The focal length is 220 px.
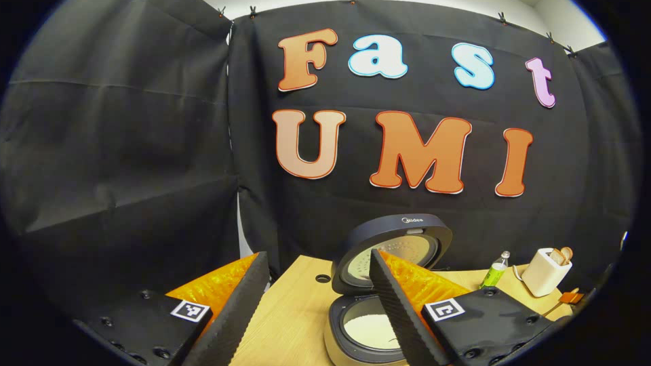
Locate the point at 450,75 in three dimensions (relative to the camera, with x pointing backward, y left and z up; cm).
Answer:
(-63.9, -49.5, 45.5)

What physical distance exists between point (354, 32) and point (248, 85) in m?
0.572

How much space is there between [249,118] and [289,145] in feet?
0.865

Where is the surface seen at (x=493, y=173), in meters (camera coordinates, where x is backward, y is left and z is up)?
(-0.669, -0.664, 0.023)

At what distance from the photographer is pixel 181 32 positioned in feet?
1.706

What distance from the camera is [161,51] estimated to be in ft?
1.537

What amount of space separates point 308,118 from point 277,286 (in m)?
0.747

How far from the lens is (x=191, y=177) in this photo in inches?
29.04

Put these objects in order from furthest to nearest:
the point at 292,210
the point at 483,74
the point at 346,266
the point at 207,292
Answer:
1. the point at 292,210
2. the point at 483,74
3. the point at 346,266
4. the point at 207,292

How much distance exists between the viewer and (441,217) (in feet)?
2.511

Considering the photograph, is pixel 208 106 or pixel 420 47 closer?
pixel 420 47

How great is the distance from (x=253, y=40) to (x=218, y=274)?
1.182m

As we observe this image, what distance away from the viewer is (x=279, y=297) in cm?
62.2

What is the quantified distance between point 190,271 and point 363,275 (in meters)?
0.747

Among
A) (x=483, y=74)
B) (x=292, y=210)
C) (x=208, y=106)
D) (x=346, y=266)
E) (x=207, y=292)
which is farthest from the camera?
(x=292, y=210)

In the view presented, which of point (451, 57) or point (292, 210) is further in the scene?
point (292, 210)

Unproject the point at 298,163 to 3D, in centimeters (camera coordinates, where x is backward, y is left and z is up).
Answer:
(-91.4, 11.4, 9.6)

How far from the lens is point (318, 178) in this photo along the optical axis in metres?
0.899

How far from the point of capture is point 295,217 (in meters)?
1.022

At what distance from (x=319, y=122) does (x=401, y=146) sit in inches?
13.29

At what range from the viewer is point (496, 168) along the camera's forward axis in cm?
66.2

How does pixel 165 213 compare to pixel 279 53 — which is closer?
pixel 165 213

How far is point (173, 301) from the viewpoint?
6.7cm
